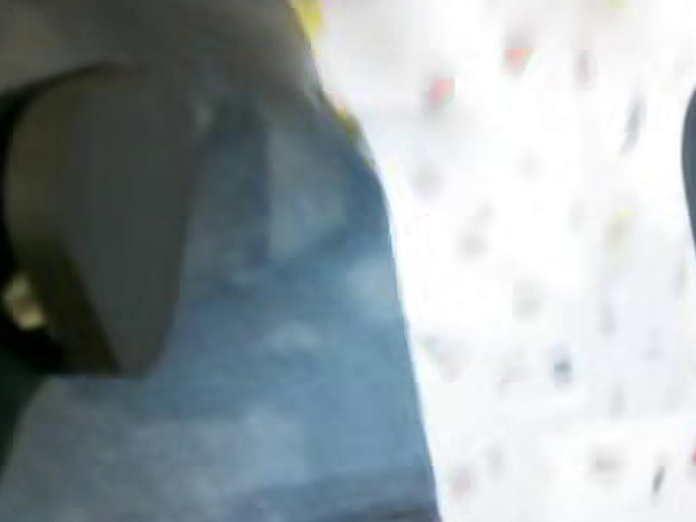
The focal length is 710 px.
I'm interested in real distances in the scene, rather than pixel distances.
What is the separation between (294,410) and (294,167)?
74 mm

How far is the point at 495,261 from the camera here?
20.6 centimetres

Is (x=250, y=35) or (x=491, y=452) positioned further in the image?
(x=491, y=452)

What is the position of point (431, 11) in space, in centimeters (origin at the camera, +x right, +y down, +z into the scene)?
(2.2, -6.5, 17.9)

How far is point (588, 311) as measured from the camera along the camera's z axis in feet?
0.702

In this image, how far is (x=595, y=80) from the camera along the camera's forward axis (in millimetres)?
188

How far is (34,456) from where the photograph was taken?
0.707 ft

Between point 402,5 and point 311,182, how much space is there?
52mm

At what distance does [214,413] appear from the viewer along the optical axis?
217 mm

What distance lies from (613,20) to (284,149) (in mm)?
96

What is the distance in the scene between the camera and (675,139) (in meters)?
0.195

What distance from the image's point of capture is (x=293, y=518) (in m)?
0.232

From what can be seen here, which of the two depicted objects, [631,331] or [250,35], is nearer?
[250,35]

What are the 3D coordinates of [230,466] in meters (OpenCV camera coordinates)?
(-0.033, 0.060, 0.224)

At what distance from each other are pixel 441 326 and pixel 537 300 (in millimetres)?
30

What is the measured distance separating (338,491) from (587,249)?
10.6 centimetres

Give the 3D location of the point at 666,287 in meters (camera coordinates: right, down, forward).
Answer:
(0.099, 0.008, 0.212)

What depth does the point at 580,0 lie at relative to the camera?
18.0 cm

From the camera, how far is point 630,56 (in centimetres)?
18.6

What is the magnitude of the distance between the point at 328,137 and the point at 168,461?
0.349 feet
